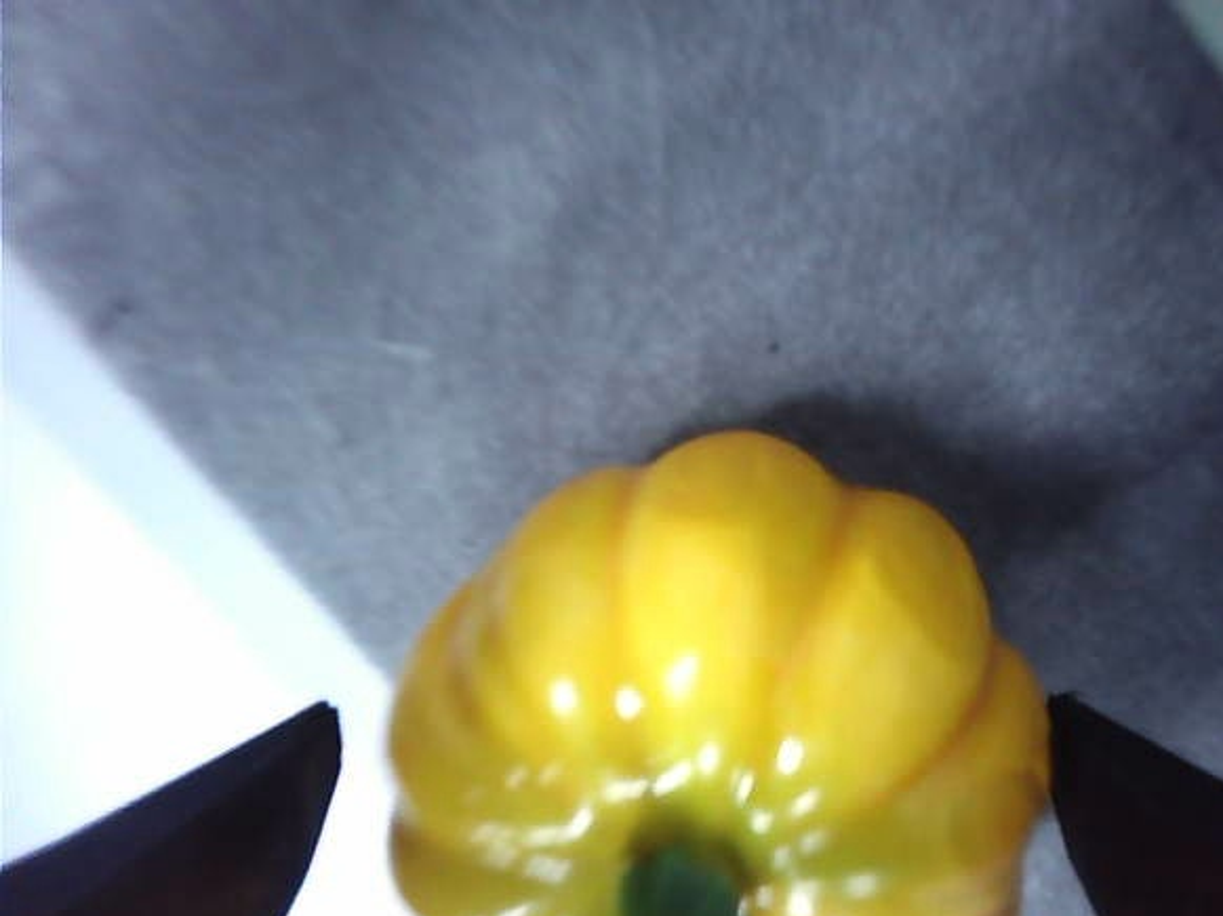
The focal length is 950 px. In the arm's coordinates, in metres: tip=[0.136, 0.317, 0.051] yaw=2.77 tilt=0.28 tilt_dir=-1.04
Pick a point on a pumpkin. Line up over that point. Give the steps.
Pumpkin: at (706, 698)
Going straight down, the gripper lands at: (698, 730)
Gap right in the picture ≈ 0.007 m
Gap up in the picture ≈ 0.016 m
Picture right, in the arm's axes = (cos(yaw), sin(yaw)) = (cos(2.77), sin(2.77)) = (-0.932, 0.363)
Picture up, in the arm's axes = (-sin(yaw), cos(yaw)) = (-0.363, -0.932)
Move = gap right * picture right + gap up * picture up = 0.007 * (-0.932, 0.363) + 0.016 * (-0.363, -0.932) = (-0.012, -0.012) m
New position = tip + move = (0.136, 0.317) + (-0.012, -0.012) = (0.124, 0.305) m
Length of the move = sqrt((-0.012)^2 + (-0.012)^2) = 0.017 m
Lined up already (within 0.02 m)? 0.017 < 0.02, so yes
